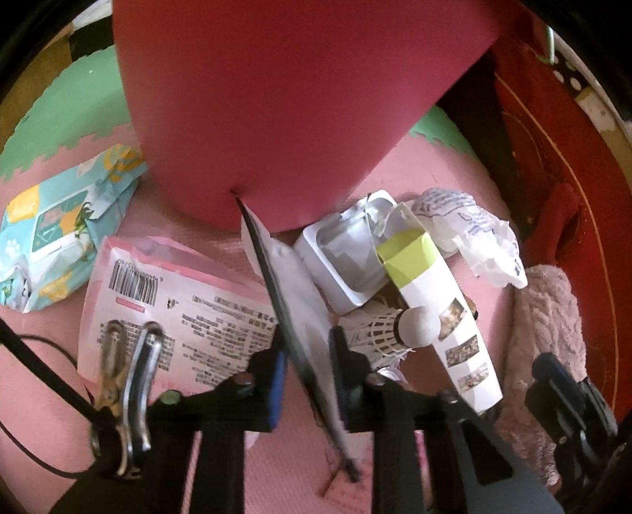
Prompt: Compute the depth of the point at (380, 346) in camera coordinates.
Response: 0.159 m.

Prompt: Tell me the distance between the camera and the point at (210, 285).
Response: 0.126 m.

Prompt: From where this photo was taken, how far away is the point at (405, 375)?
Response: 0.201 m.

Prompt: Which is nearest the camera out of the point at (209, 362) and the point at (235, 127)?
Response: The point at (235, 127).

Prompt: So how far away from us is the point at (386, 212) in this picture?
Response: 0.230 m.

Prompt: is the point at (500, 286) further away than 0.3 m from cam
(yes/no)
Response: No.

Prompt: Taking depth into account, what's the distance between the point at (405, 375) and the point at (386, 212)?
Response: 0.161 m.

